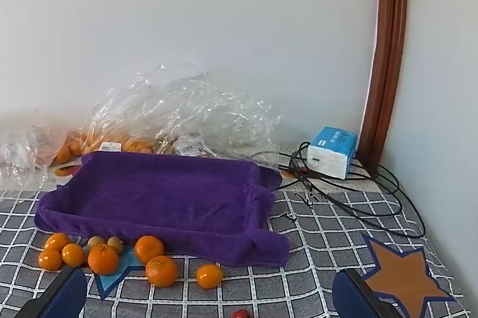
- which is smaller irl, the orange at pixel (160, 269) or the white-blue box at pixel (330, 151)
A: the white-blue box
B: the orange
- B
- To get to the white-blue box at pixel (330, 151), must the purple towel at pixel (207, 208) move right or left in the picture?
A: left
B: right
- B
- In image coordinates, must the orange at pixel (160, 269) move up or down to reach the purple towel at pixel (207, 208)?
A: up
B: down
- A
